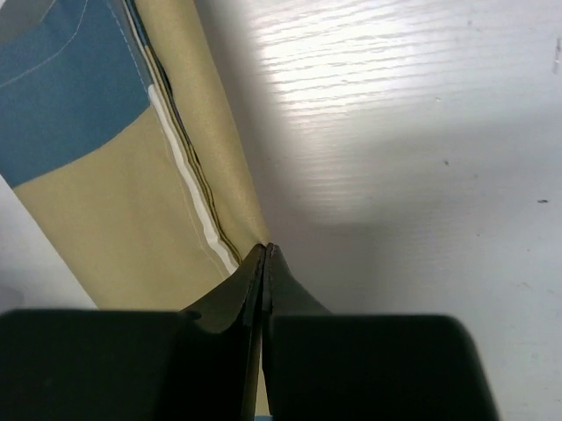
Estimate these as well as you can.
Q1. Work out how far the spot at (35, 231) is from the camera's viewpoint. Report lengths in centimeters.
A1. Approximately 25.1 cm

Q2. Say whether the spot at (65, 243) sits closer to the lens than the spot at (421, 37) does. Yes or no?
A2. No

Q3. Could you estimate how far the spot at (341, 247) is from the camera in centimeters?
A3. Approximately 20.4 cm

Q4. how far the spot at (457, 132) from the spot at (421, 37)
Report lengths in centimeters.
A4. Approximately 5.1 cm

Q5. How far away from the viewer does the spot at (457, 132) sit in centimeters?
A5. Approximately 17.4 cm

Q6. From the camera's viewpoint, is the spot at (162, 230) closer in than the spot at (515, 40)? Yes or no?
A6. No

